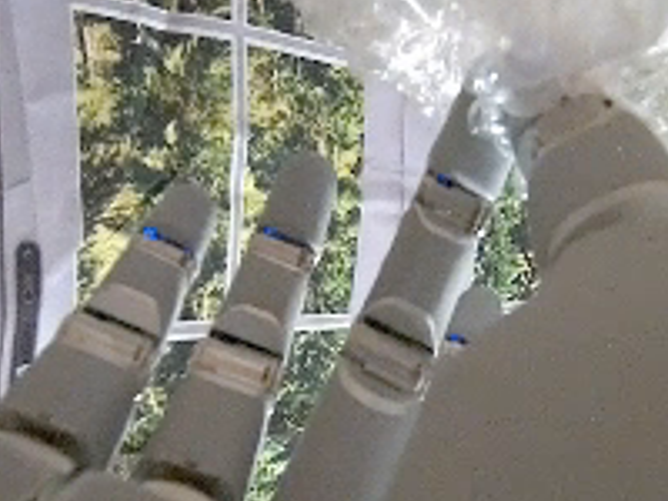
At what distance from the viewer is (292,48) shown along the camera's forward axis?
58.8 cm

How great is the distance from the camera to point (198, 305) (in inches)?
22.00

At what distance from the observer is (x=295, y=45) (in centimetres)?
59.0

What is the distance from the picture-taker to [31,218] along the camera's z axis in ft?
1.586

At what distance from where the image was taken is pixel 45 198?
487mm

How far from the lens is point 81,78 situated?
500 mm
